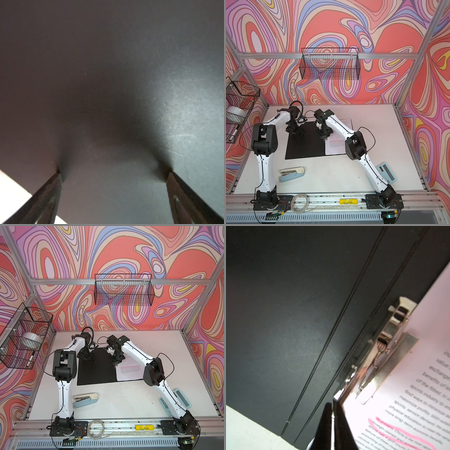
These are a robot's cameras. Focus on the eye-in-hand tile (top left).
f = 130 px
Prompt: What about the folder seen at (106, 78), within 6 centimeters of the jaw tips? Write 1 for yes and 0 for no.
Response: 0

